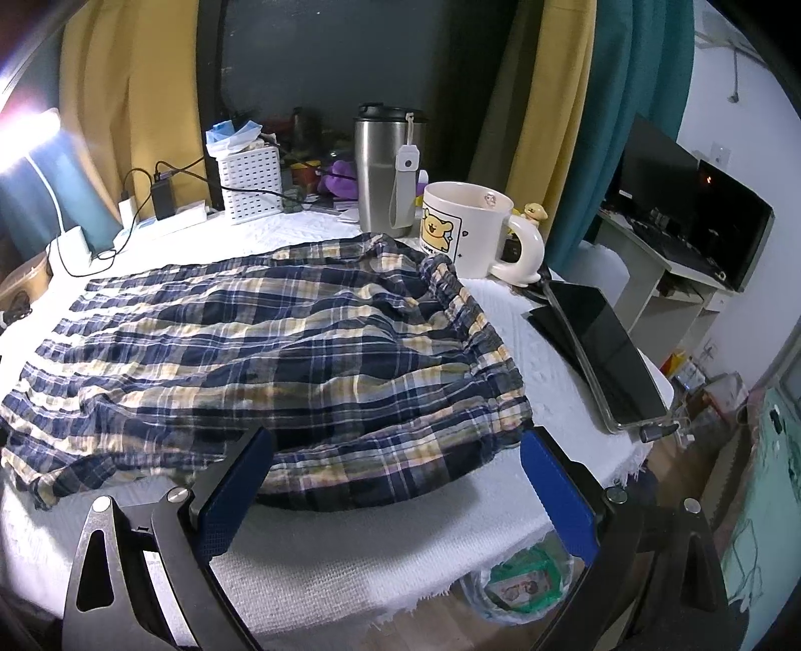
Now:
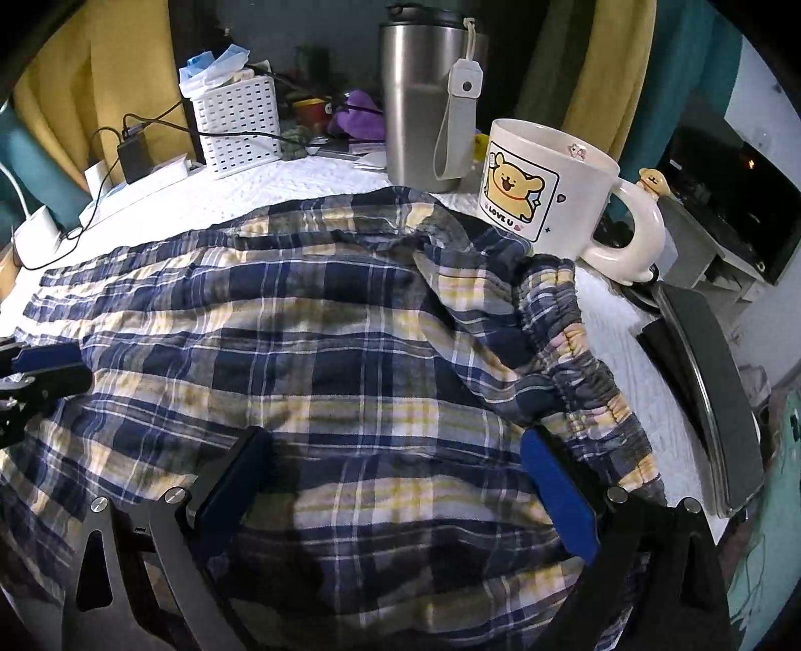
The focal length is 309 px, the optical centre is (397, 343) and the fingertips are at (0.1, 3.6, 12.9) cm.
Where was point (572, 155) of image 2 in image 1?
[484, 203]
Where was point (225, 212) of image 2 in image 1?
[245, 249]
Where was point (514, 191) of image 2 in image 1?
[436, 232]
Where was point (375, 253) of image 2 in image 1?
[347, 270]
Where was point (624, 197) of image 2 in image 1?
[513, 226]
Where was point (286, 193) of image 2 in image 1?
[289, 238]
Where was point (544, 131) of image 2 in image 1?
[464, 187]
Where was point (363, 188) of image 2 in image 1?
[343, 236]
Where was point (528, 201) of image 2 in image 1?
[445, 238]
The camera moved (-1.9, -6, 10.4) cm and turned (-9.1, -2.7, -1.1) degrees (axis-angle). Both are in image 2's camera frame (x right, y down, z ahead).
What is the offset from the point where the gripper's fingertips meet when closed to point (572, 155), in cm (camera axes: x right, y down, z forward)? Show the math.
Same point in image 1: (484, 203)
Lens distortion: too large to triangulate
Depth ~ 19.0 cm
Right of the camera ~ 14.5 cm
Down from the camera ~ -15.5 cm
From the fingertips = (right, down, depth) - fingertips = (14.5, -15.5, 19.0) - (0.1, 3.6, 12.9) = (14.4, -19.1, 6.1) cm
Between the fingers? no
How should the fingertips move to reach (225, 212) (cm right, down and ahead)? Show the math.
Same point in image 1: (245, 249)
Lens distortion: too large to triangulate
Depth ~ 23.4 cm
Right of the camera ~ -15.9 cm
Down from the camera ~ -12.1 cm
From the fingertips = (right, down, depth) - fingertips = (-15.9, -12.1, 23.4) - (0.1, 3.6, 12.9) = (-16.0, -15.7, 10.5) cm
Between the fingers? no
